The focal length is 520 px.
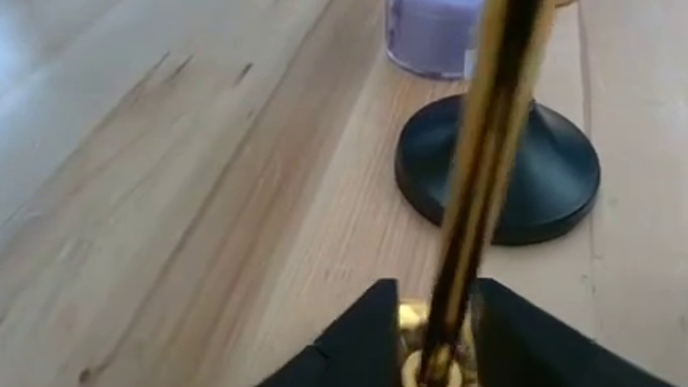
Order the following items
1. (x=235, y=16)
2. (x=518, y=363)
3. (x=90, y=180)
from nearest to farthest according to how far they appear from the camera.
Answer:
(x=518, y=363) < (x=90, y=180) < (x=235, y=16)

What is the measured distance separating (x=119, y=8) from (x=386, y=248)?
7.96 inches

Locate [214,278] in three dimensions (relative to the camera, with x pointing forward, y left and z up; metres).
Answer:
(0.158, 0.038, -0.025)

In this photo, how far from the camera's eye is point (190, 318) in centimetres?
14.8

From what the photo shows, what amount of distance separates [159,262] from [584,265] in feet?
0.428

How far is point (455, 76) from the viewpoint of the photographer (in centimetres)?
22.4

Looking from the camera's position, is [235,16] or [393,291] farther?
[235,16]

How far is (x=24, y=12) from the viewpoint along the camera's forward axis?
276 millimetres

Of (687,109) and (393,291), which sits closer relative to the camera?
(393,291)

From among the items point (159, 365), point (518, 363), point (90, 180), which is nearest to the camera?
point (518, 363)

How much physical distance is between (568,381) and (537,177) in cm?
10.8

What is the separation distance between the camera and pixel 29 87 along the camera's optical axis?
0.752 ft

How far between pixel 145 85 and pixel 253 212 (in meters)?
0.091

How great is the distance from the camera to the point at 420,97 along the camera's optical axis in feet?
0.716

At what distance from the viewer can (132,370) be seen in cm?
13.8

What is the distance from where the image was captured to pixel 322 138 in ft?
0.658

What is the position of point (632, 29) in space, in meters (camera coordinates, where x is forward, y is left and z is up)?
(0.255, -0.147, 0.084)

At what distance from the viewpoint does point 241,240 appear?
16.7 centimetres

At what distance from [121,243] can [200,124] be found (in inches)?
2.36

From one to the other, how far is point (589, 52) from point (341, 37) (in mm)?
118

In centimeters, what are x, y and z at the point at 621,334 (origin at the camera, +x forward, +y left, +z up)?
(13.8, -7.8, -4.0)

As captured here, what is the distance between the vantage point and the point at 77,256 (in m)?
0.165

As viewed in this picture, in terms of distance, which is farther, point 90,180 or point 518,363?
point 90,180
